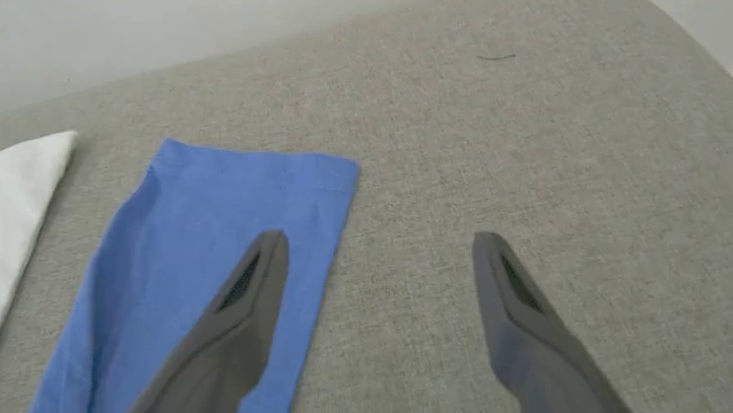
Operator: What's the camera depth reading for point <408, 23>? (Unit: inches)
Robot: about 12.1 inches
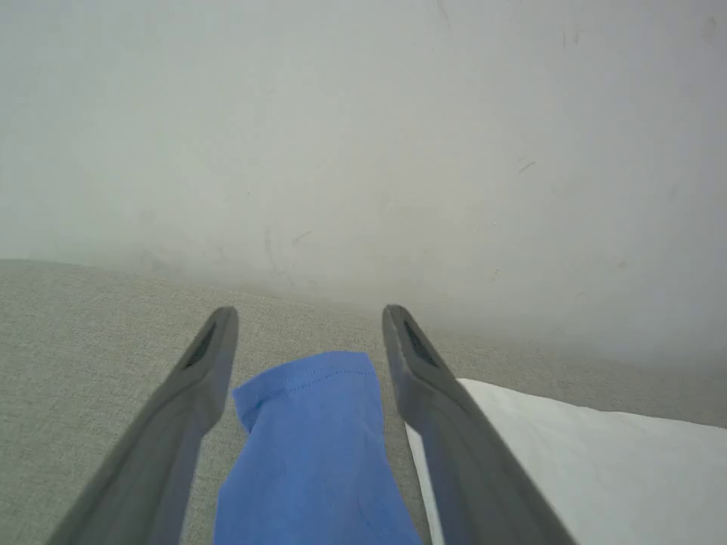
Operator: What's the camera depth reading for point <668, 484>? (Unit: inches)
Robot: about 10.5 inches
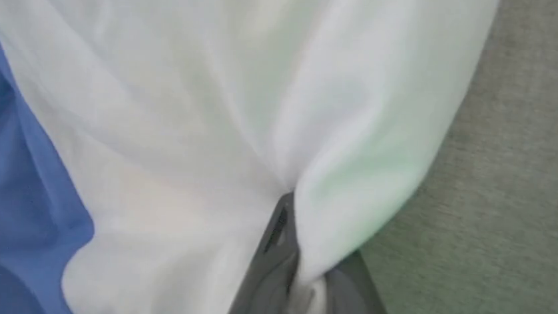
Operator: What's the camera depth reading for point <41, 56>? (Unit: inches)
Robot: about 5.8 inches
